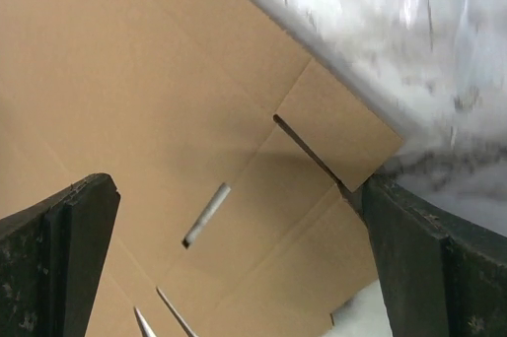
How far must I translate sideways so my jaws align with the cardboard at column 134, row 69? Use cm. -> left: 5.0 cm
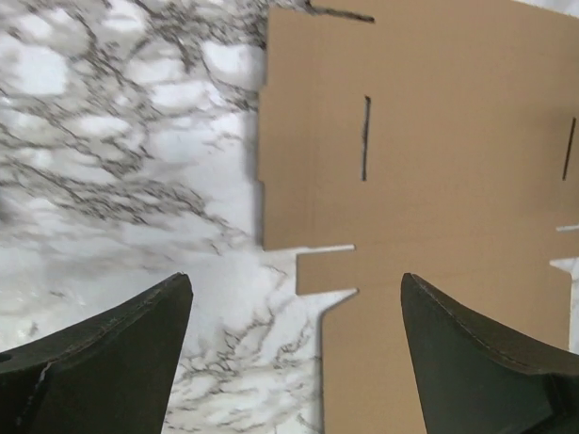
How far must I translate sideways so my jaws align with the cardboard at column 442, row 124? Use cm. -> right: 9.4 cm
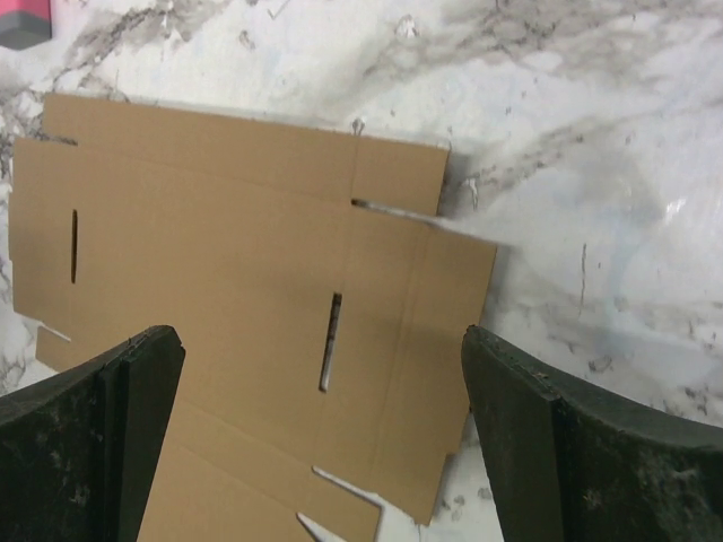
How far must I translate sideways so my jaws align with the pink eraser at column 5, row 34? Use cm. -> left: 20.8 cm
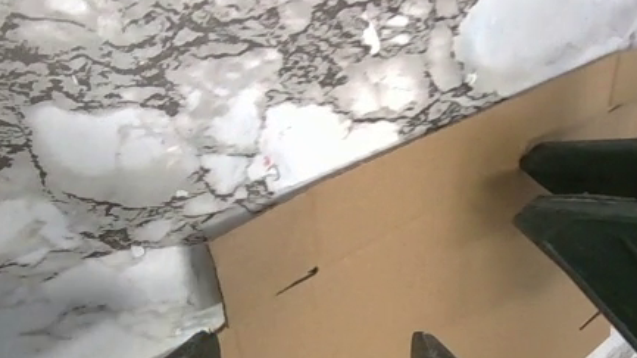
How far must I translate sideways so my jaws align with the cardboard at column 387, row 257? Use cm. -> right: 2.3 cm
